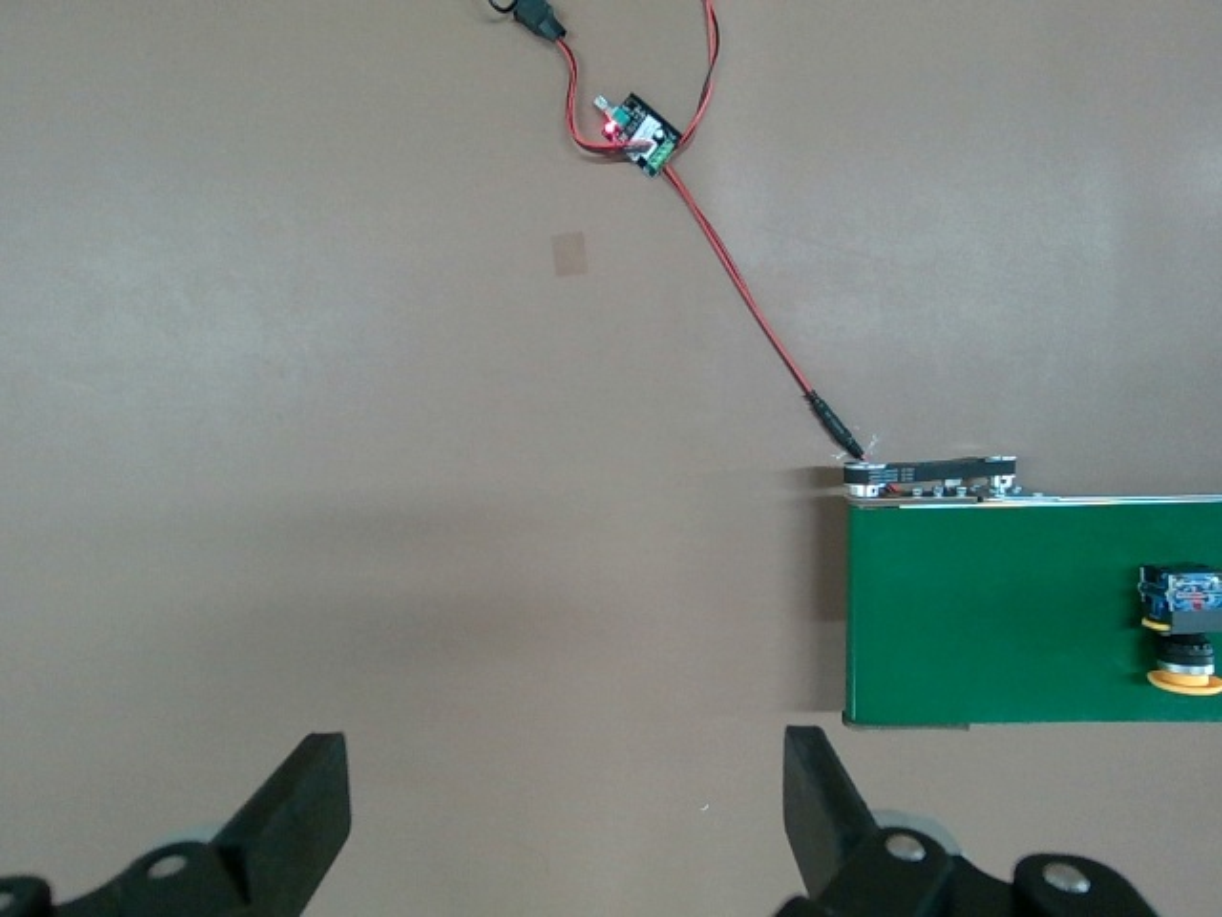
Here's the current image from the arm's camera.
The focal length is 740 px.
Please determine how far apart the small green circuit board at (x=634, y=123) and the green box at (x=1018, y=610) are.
I get 419 mm.
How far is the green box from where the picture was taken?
Maybe 480 mm.
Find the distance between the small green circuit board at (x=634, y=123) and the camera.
517 mm.
